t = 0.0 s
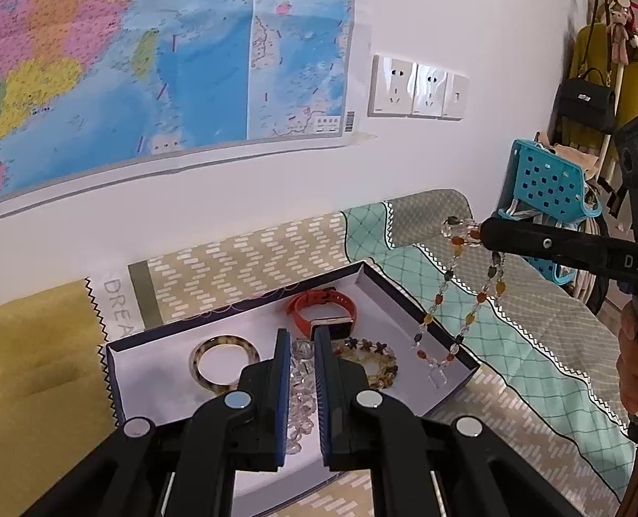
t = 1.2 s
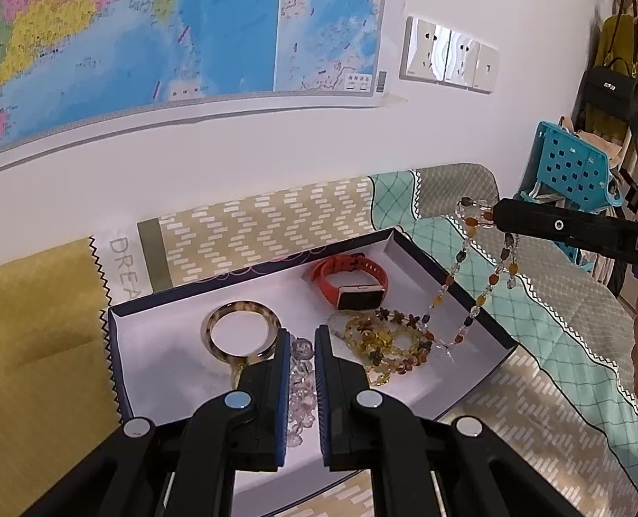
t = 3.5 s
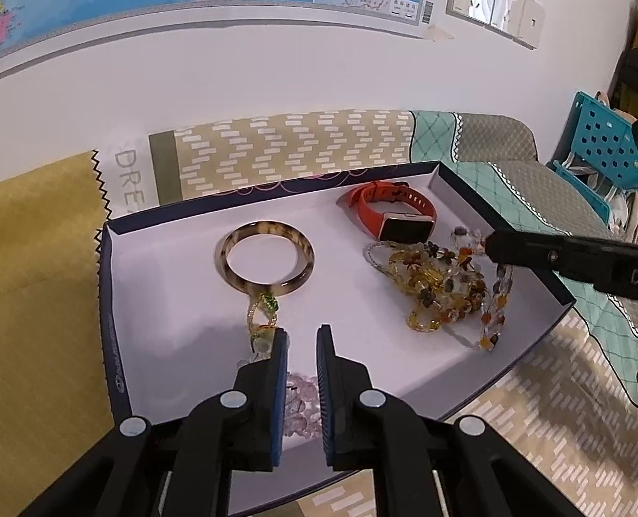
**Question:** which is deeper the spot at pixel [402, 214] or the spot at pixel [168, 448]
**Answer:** The spot at pixel [402, 214]

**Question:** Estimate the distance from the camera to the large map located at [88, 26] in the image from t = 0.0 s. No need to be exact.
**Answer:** 17 centimeters

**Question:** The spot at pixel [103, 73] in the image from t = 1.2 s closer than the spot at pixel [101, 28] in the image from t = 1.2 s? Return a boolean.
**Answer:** False

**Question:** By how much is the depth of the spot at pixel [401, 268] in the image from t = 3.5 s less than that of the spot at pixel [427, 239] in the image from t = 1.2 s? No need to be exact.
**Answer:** 17 centimeters

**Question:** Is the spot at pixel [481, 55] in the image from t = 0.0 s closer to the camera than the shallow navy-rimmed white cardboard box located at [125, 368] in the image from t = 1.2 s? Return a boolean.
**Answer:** False

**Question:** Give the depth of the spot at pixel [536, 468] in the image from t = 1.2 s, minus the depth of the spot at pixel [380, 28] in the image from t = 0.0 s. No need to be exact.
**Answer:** -17 centimeters

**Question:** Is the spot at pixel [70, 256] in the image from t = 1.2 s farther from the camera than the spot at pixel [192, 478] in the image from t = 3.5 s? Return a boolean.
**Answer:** True

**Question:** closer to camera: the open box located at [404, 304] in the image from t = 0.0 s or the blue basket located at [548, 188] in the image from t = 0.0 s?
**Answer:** The open box

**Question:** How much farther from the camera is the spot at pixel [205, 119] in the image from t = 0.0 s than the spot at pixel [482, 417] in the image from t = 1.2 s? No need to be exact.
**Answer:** 7 centimeters

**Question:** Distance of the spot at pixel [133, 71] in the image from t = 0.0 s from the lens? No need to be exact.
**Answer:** 22 centimeters

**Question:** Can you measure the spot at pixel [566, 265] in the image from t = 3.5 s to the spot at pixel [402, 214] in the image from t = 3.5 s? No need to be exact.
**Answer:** 13 centimeters

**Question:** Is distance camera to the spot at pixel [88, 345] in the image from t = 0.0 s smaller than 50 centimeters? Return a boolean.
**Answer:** True

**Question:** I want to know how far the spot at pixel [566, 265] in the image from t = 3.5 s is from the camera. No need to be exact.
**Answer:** 13 centimeters

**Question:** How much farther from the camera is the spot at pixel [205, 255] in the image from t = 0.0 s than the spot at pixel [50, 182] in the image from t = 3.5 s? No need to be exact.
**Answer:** 15 centimeters

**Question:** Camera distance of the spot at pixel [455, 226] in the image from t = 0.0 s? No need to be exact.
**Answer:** 18 centimeters

